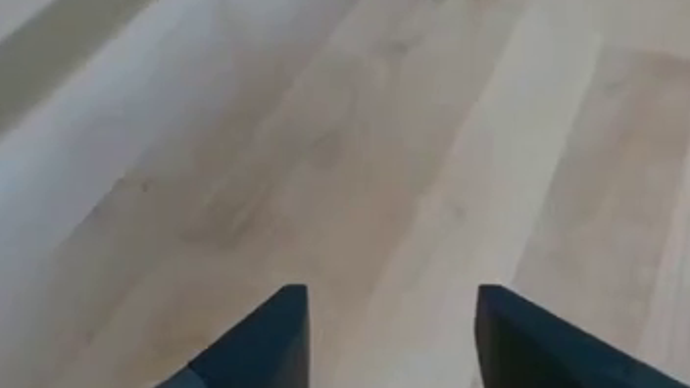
- depth from camera for the spot at pixel x=263, y=187
Answer in m.
- about 0.288 m
- Please report the distance between the lens and the spot at pixel x=487, y=320. Answer in m.
- about 0.097 m
- Does the spot at pixel x=97, y=63 fall at a range of less than 0.24 m from the camera? (Y/N)
- N
- Tell me the distance from the camera to the spot at pixel x=371, y=36. Answer in m.
- about 0.353 m
- Is the spot at pixel x=271, y=281 farther from the camera than the spot at pixel x=136, y=153, or is it the other way around?
- the spot at pixel x=136, y=153
- Q: distance between the spot at pixel x=271, y=281 and the spot at pixel x=400, y=185? Answer in m.
- about 0.071 m
